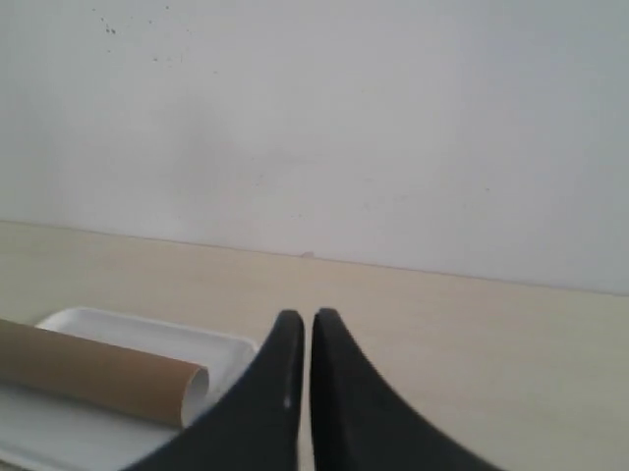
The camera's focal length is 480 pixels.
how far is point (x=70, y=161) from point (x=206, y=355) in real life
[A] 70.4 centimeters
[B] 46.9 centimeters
B
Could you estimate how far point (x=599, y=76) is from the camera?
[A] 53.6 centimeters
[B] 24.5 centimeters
A
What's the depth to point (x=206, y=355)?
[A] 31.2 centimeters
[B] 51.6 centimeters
B
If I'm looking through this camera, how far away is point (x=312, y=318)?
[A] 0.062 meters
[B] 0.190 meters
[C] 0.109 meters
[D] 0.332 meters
C
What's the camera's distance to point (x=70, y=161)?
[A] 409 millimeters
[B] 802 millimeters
B
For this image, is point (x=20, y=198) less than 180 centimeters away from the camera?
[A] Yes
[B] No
A
